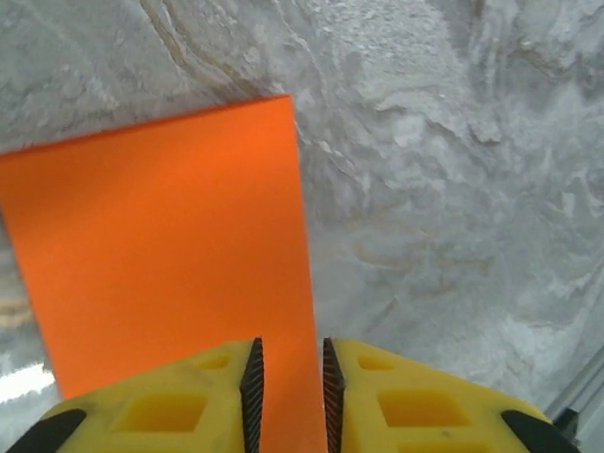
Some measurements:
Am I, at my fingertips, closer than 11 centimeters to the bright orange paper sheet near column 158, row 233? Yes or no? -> yes
